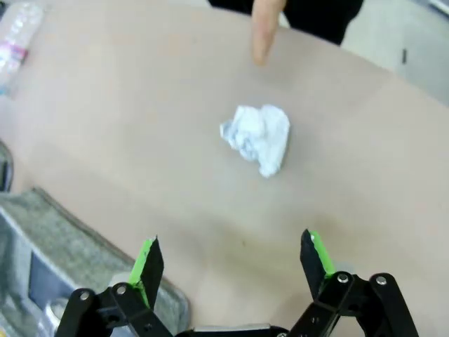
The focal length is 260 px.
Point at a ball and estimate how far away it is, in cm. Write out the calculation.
Position in the image: (257, 137)
Opposite edges: (236, 110), (284, 154)
Span in pixels = sqrt((284 - 236)**2 + (154 - 110)**2) = 65 px
Actual span ~ 5.3 cm
Depth = focal length * actual span / span in pixels = 260 * 5.3 / 65 = 21.2 cm
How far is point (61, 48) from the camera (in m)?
0.295
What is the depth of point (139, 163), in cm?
25.4
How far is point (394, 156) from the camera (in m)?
0.196
